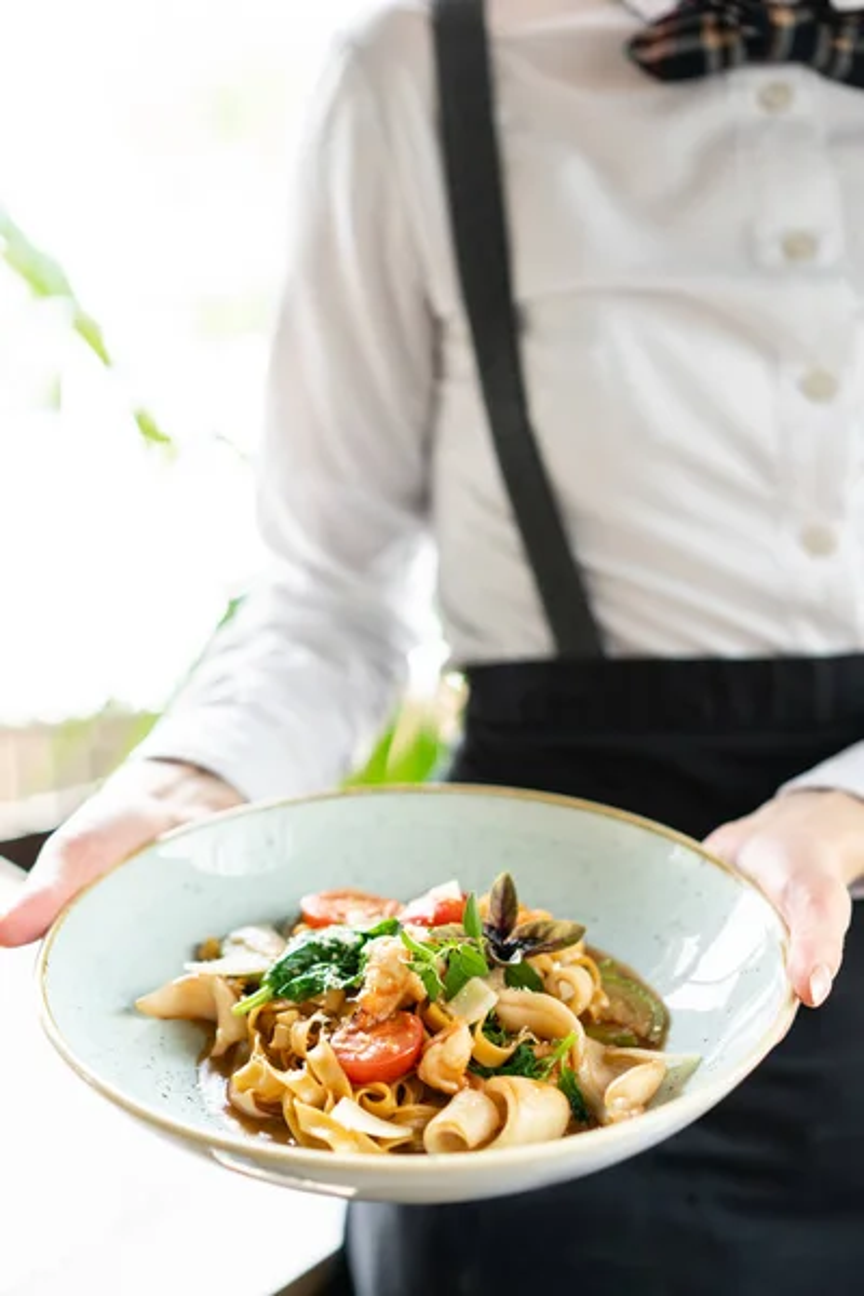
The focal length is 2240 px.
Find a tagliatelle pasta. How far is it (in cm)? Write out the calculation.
Location: (422, 1027)
Edge pixels: (137, 1005), (664, 1040)
Span in the image = sqrt((664 - 137)^2 + (1040 - 1005)^2) = 528 px
Real span ≈ 18.0 cm
Depth = focal length * real span / span in the image = 2240 * 18.0 / 528 = 76.4 cm
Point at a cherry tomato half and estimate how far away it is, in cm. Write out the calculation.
Location: (346, 908)
Edge pixels: (301, 910), (400, 908)
Span in the image = sqrt((400 - 301)^2 + (910 - 908)^2) = 99 px
Real span ≈ 3.7 cm
Depth = focal length * real span / span in the image = 2240 * 3.7 / 99 = 83.7 cm
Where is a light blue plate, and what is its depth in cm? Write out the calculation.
Location: (409, 858)
Edge pixels: (39, 968), (785, 949)
Span in the image = sqrt((785 - 39)^2 + (968 - 949)^2) = 746 px
Real span ≈ 27.4 cm
Depth = focal length * real span / span in the image = 2240 * 27.4 / 746 = 82.3 cm
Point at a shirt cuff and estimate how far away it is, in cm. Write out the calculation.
Location: (234, 754)
Edge pixels: (154, 729), (331, 785)
Span in the image = sqrt((331 - 154)^2 + (785 - 729)^2) = 186 px
Real span ≈ 7.7 cm
Depth = focal length * real span / span in the image = 2240 * 7.7 / 186 = 92.7 cm
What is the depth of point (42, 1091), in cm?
90.5
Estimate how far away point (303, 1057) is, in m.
0.756
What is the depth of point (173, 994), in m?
0.790
